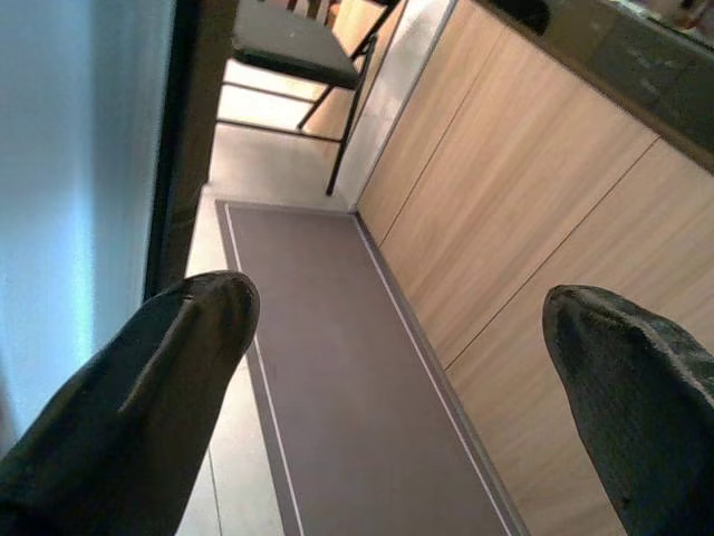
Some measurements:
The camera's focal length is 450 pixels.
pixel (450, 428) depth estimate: 108.3 centimeters.
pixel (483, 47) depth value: 106.2 centimeters.
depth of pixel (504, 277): 102.0 centimeters.
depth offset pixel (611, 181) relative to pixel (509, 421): -19.4 centimeters.
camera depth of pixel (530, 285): 95.9 centimeters.
